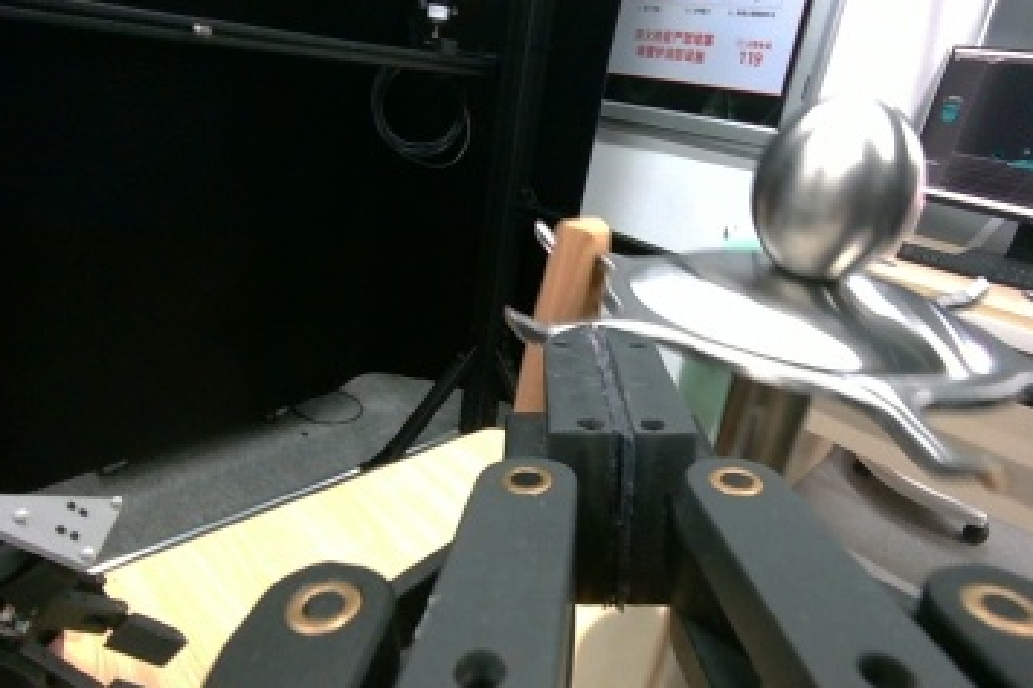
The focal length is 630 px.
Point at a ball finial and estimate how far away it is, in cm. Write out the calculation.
Location: (840, 166)
Edge pixels: (838, 97), (838, 277)
Apparent size = 277 - 97 = 180 px
Physical size ≈ 3.5 cm
Distance = focal length · physical size / apparent size = 630 · 3.5 / 180 = 12.2 cm
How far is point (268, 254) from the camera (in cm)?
145.0
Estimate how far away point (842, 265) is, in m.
0.126
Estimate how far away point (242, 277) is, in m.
1.427
